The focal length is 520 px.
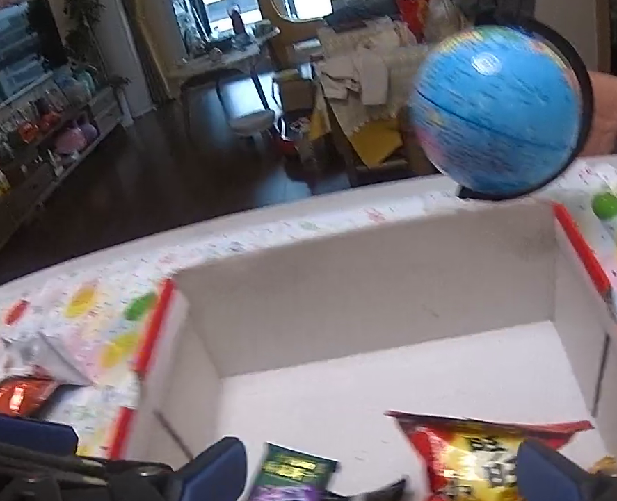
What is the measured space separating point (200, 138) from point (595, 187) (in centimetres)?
323.5

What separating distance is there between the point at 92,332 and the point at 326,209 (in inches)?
11.91

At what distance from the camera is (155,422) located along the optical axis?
0.288 m

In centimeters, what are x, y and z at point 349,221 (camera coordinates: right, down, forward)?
(4.5, -3.3, 57.6)

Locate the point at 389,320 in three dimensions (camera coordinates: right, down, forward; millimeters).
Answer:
(60, 52, 381)

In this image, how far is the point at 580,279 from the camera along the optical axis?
0.285m

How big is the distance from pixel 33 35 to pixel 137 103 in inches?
51.49

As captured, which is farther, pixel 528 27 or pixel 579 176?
pixel 579 176

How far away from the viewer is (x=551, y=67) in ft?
1.111

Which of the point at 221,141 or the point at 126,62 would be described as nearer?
the point at 221,141

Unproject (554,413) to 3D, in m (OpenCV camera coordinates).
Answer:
(0.162, 0.106, 0.304)

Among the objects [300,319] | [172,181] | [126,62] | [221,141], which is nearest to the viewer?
[300,319]

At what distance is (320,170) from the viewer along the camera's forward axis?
2.497m

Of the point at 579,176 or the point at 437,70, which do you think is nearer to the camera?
the point at 437,70

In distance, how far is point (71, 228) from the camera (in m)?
2.846

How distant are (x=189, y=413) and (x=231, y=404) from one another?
58mm

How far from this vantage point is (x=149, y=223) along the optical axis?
255.8 centimetres

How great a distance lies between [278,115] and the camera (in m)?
3.091

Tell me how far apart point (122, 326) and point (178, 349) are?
0.701 feet

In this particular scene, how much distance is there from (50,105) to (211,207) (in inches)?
87.30

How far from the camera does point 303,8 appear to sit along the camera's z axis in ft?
15.101

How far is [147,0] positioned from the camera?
4.390 metres

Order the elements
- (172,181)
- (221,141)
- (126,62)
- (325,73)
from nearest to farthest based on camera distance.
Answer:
1. (325,73)
2. (172,181)
3. (221,141)
4. (126,62)
